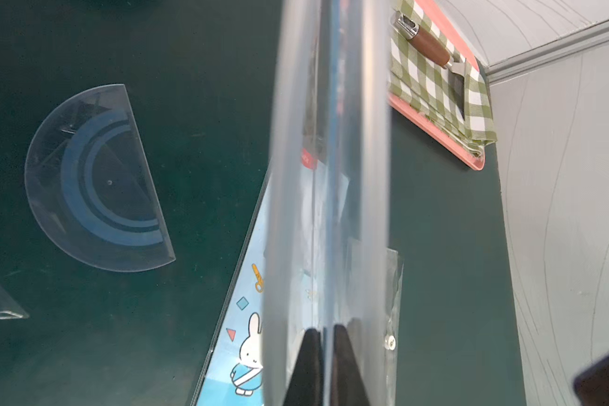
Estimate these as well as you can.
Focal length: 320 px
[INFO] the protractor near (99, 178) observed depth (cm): 17.6
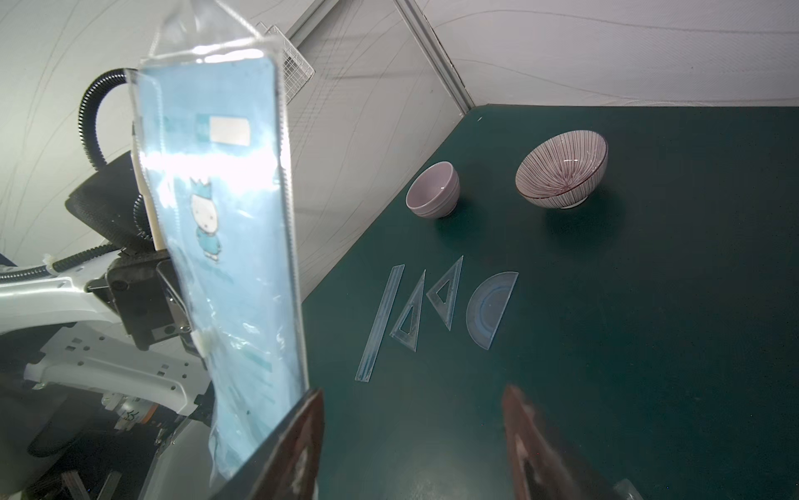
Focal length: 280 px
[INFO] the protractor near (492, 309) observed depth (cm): 37.7
